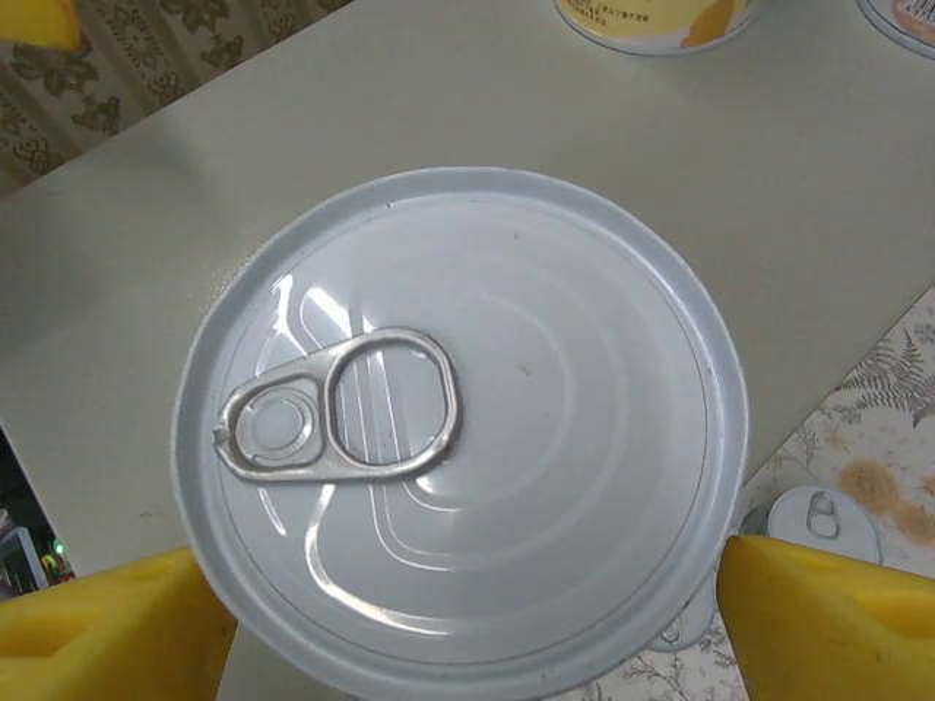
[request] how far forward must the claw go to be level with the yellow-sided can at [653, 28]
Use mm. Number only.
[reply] 141
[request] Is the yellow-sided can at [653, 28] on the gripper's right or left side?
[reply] right
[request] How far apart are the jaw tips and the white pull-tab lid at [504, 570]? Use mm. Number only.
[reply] 23
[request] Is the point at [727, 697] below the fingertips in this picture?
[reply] yes
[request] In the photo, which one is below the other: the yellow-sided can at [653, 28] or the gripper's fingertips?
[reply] the gripper's fingertips
